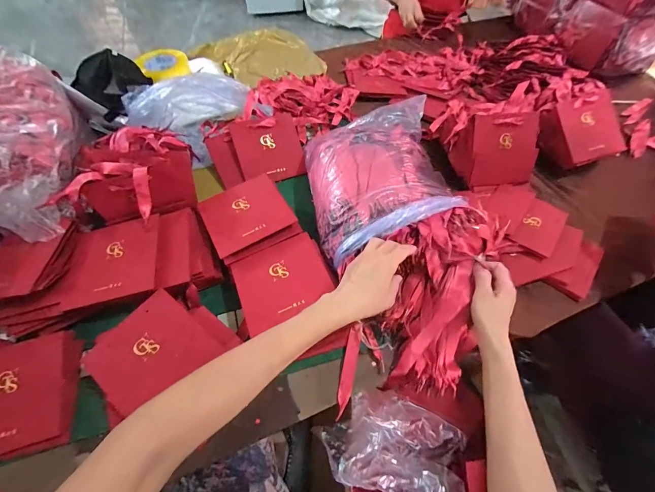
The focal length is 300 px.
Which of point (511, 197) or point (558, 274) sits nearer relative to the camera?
point (558, 274)

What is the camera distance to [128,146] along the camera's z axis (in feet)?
1.645

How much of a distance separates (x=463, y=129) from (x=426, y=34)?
575 millimetres

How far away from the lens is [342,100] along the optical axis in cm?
78.3

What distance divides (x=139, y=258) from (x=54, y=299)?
12.8cm

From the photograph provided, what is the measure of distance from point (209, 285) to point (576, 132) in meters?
0.815

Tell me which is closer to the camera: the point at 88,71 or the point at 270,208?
the point at 270,208

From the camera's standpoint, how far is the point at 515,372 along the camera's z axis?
1.275 ft

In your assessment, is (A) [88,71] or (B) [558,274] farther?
(A) [88,71]

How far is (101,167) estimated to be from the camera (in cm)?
47.4

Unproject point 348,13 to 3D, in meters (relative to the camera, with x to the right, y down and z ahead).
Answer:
(0.124, -1.395, 1.825)

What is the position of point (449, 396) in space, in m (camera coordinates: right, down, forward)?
(0.310, 0.382, 0.770)

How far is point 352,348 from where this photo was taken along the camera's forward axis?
476 millimetres

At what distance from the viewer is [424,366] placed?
1.526 ft

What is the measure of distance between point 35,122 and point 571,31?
4.466 ft

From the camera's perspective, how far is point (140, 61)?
0.744 m

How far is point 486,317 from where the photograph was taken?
0.427 meters

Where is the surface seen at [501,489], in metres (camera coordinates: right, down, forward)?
(0.194, 0.271, 0.338)

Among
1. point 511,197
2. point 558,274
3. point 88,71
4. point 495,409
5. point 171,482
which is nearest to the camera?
point 495,409

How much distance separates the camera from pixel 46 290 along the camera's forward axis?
1.483ft

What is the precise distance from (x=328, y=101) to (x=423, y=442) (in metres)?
0.883

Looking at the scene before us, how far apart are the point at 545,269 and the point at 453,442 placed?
47.7 centimetres

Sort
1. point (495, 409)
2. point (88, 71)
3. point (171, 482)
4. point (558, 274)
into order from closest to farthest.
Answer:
point (495, 409)
point (171, 482)
point (558, 274)
point (88, 71)
